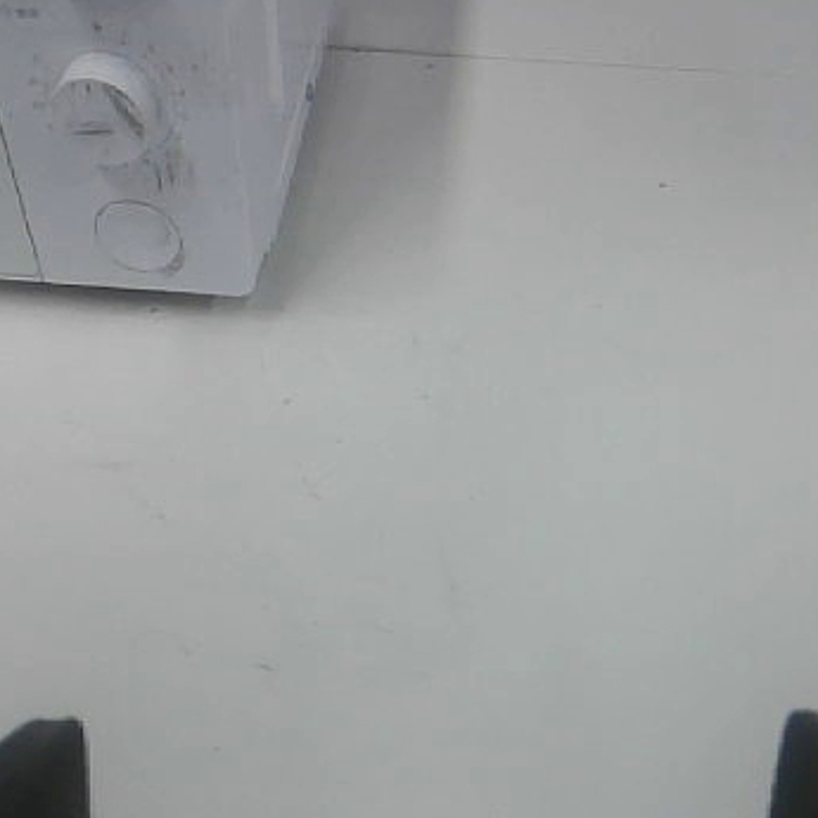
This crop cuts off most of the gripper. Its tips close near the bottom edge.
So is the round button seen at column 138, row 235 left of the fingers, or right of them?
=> left
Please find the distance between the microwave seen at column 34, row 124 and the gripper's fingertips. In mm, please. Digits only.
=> 413
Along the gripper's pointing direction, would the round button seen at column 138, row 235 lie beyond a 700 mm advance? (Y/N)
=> N.
